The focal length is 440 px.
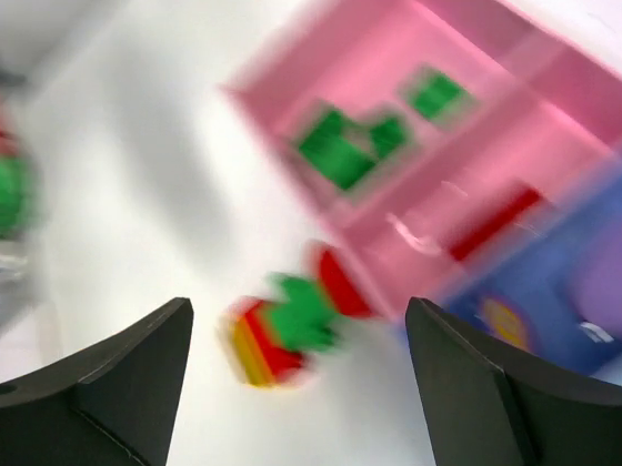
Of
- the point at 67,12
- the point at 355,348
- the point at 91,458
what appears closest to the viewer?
the point at 91,458

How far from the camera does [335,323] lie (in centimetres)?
30.7

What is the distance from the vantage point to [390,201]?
273 mm

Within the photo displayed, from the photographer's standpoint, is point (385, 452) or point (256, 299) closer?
point (385, 452)

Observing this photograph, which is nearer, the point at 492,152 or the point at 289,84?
the point at 492,152

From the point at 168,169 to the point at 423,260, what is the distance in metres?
0.291

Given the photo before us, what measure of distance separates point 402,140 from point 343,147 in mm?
43

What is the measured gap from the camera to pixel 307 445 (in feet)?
1.012

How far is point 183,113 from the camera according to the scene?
1.567 feet

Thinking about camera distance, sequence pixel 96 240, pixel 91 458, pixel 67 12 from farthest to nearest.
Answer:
1. pixel 67 12
2. pixel 96 240
3. pixel 91 458

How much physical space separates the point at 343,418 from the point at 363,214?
0.478 ft

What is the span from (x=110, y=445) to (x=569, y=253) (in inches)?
10.58

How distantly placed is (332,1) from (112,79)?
1.188 feet

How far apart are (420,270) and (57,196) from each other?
0.467 meters

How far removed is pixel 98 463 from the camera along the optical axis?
0.080 meters

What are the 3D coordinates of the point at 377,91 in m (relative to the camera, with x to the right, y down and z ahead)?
(0.055, -0.117, 0.366)

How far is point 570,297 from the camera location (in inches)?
10.13

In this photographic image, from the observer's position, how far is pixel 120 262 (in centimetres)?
45.5

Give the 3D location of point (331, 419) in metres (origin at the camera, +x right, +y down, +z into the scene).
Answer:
(0.015, 0.133, 0.306)

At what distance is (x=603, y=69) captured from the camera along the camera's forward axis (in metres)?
0.224

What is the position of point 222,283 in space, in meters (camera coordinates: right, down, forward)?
(-0.078, 0.045, 0.386)

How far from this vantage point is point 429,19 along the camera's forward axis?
361 mm

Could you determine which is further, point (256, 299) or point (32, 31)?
point (32, 31)
